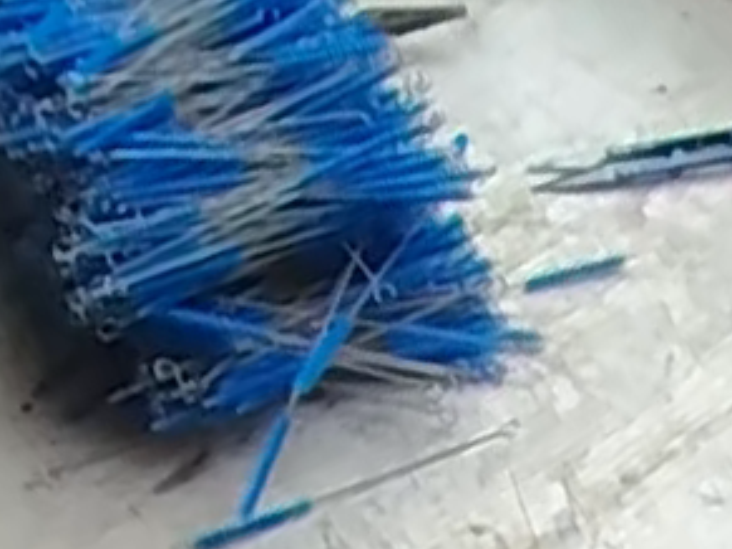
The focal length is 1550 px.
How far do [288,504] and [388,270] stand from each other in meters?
0.095

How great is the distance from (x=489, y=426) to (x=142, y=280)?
14.0 centimetres

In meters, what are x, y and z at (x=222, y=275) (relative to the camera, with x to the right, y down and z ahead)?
(-0.052, 0.000, 0.563)

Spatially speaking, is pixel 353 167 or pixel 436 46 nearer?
pixel 353 167

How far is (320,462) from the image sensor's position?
1.864 feet

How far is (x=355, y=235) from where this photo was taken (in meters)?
0.576

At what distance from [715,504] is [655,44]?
0.290 metres

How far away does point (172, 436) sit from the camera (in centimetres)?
57.0

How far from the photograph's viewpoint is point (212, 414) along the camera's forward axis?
1.856ft

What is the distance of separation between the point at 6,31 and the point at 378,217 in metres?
0.167

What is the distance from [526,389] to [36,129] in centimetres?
21.1

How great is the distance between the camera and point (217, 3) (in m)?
0.619

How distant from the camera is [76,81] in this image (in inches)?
22.65

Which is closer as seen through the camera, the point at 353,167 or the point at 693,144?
the point at 353,167

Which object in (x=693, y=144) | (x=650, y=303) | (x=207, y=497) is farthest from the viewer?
(x=693, y=144)

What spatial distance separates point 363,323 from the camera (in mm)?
571

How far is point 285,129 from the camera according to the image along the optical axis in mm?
582

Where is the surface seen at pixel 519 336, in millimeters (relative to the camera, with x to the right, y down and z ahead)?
(60, 24, 606)

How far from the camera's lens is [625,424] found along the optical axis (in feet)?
1.886

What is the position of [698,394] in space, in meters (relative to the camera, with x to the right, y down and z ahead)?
(0.126, 0.045, 0.589)

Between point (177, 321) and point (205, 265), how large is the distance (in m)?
0.023

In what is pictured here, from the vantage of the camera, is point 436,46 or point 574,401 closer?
point 574,401

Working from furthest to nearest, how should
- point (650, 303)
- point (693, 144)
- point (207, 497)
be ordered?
point (693, 144) → point (650, 303) → point (207, 497)
